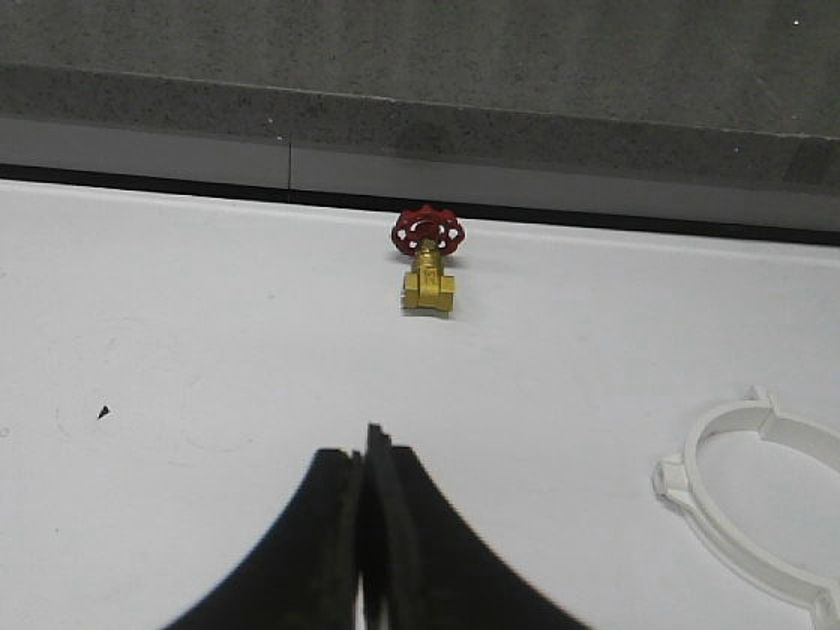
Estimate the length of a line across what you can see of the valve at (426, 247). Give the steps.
Physical size ≈ 7.2 cm
Edges: (422, 306), (430, 207)
Size in the image = √((430 - 422)² + (306 - 207)²) = 99 px
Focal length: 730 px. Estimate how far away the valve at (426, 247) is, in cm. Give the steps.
Distance = focal length × physical size / size in the image = 730 × 7.2 / 99 = 53.1 cm
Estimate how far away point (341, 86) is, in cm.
53.8
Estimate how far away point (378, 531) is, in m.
0.10
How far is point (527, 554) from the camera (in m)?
0.37
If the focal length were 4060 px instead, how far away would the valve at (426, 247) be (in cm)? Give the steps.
Distance = focal length × physical size / size in the image = 4060 × 7.2 / 99 = 295.3 cm
